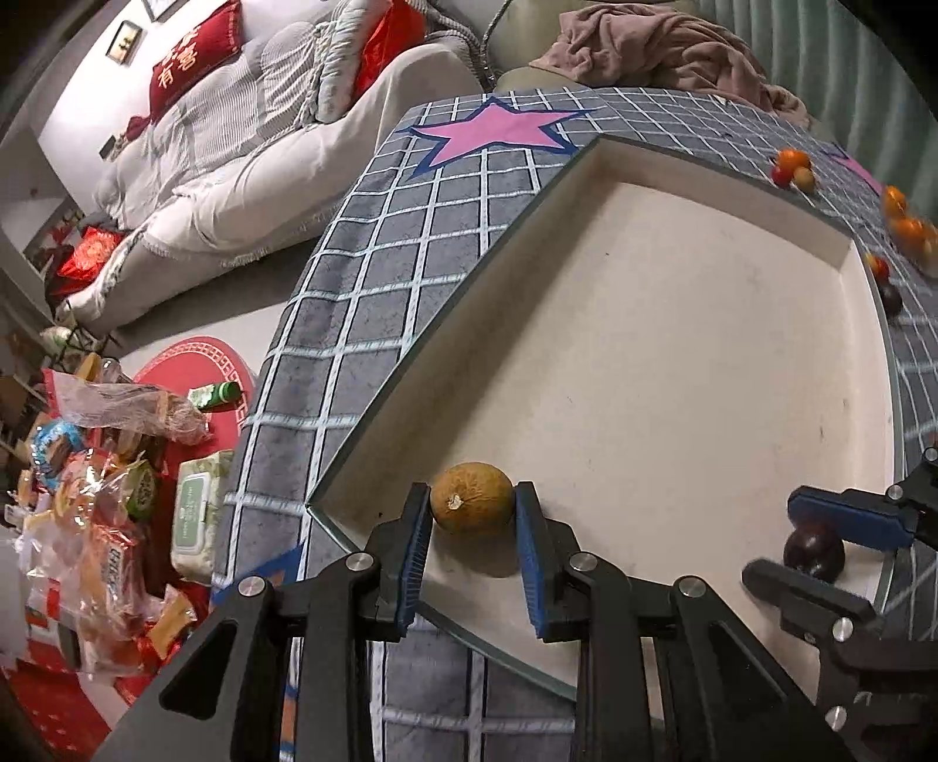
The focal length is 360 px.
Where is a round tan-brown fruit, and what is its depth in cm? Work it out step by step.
Position in the image: (470, 498)
Endpoints: (430, 497), (513, 497)
Apparent size = 513 − 430 = 83 px
Physical size ≈ 2.6 cm
Depth = focal length × physical size ÷ apparent size = 360 × 2.6 ÷ 83 = 11.3 cm
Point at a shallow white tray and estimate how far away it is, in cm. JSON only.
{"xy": [666, 350], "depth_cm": 14.5}
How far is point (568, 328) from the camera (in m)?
0.161
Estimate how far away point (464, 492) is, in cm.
10.7
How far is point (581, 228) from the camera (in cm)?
19.2
